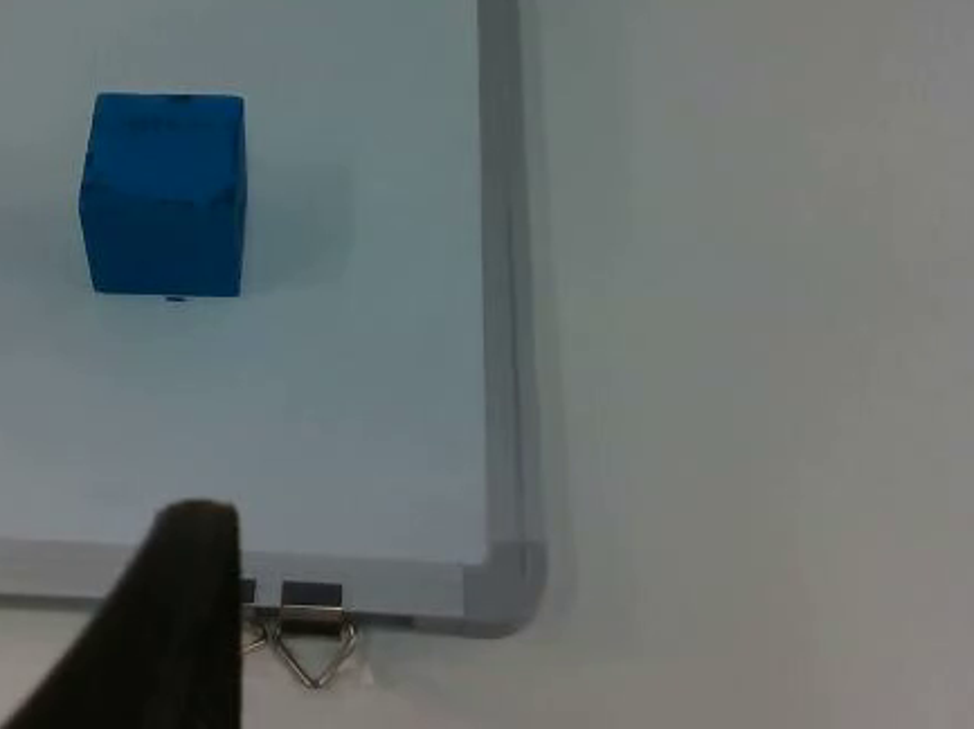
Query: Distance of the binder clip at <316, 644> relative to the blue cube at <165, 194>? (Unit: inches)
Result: About 5.6 inches.
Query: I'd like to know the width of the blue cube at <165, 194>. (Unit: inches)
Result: About 2.1 inches.
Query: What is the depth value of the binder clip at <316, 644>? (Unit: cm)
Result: About 39.4 centimetres.
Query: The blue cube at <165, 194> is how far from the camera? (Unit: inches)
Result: About 16.8 inches.
